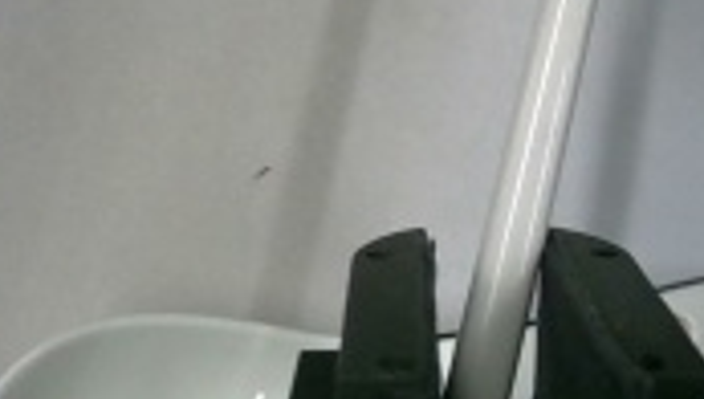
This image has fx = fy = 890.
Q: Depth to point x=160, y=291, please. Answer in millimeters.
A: about 164 mm
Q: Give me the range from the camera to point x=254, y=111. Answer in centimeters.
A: about 17.2 cm
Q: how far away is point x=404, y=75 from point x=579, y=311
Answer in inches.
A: about 3.7 in
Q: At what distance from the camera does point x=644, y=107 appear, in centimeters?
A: about 16.9 cm
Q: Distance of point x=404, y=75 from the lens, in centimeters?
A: about 17.3 cm
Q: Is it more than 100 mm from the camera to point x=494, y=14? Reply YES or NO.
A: YES
